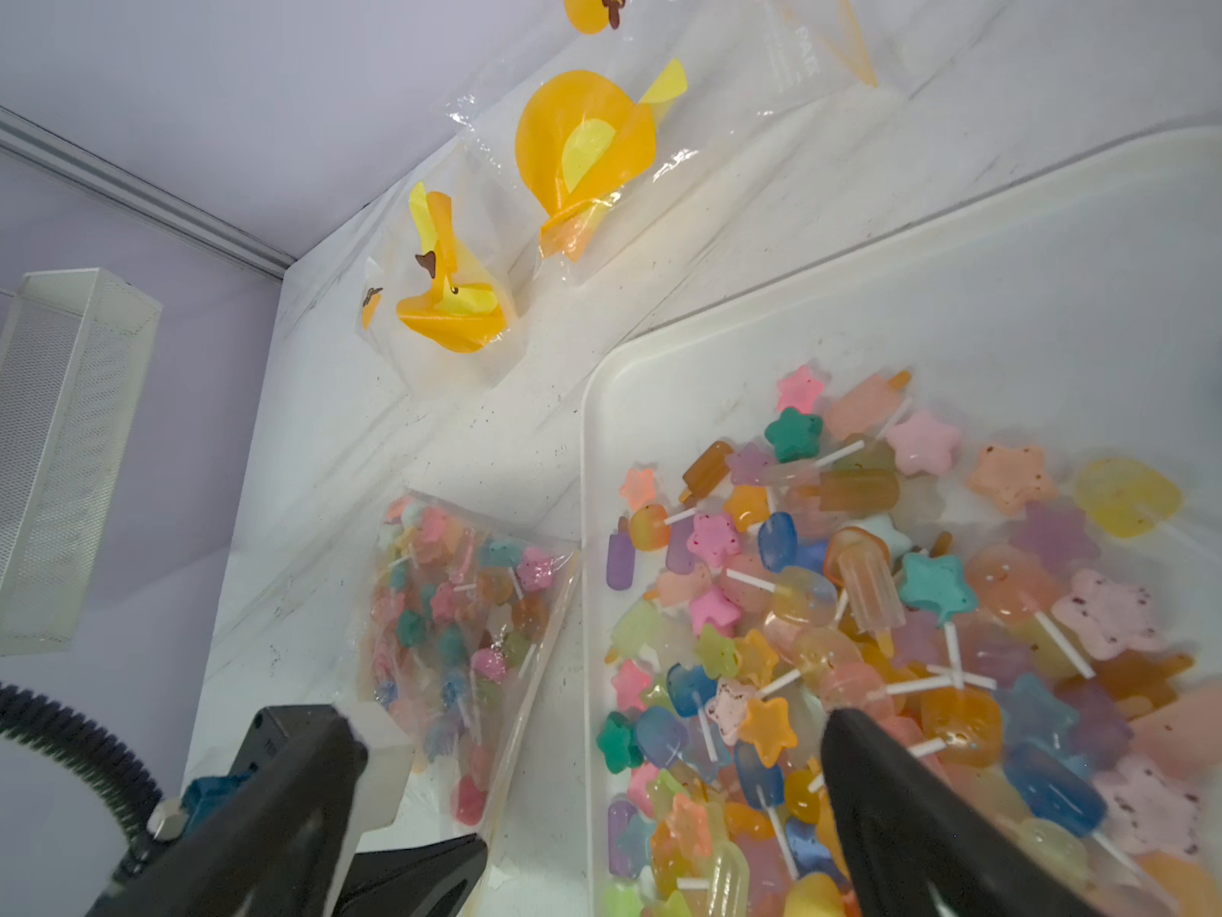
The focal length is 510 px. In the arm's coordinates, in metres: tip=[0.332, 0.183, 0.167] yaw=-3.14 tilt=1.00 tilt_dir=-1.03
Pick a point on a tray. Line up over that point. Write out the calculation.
Tray: pixel (971, 261)
Where the gripper would land: (803, 694)
Gap right in the image ≈ 0.080 m
Gap up in the image ≈ 0.150 m
Image right, in the arm's axes = (cos(yaw), sin(yaw)) = (cos(-3.14), sin(-3.14)) = (-1.000, -0.002)
Image up, in the arm's axes = (-sin(yaw), cos(yaw)) = (0.002, -1.000)
Move = gap right × image right + gap up × image up = 0.080 × (-1.000, -0.002) + 0.150 × (0.002, -1.000) = (-0.080, -0.150) m
Goal = tip + move = (0.332, 0.183) + (-0.080, -0.150) = (0.252, 0.033) m
Distance to move = √((-0.080)² + (-0.150)²) = 0.170 m
Lined up before the move (within 0.02 m)? 0.170 ≥ 0.02, so no
